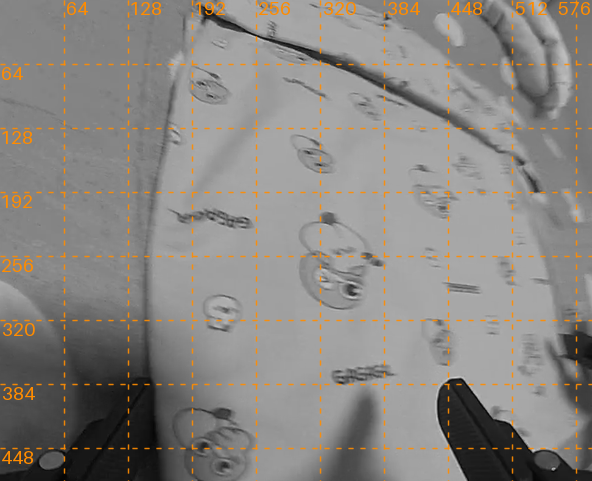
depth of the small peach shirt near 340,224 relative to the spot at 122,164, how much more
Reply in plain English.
Just about 0.040 m.

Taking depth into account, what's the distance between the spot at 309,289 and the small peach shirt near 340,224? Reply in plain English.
~0.041 m

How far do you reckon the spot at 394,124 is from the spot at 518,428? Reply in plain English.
0.217 m

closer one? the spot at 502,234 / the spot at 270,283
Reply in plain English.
The spot at 270,283, I think.

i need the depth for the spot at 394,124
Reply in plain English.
The camera is 0.250 m from the spot at 394,124.

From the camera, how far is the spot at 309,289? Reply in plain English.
The camera is 0.143 m from the spot at 309,289.

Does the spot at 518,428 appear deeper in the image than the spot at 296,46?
No

